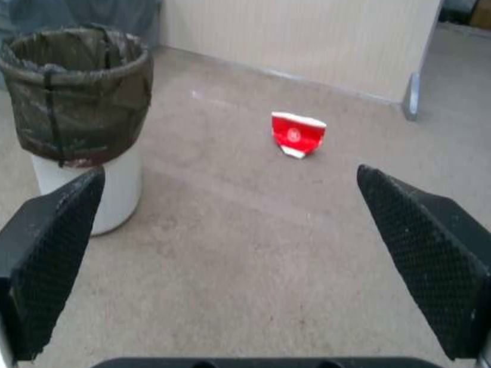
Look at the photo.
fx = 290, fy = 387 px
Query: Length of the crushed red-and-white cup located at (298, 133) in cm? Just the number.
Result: 13.7
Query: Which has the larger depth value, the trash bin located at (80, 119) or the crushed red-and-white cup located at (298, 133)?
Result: crushed red-and-white cup
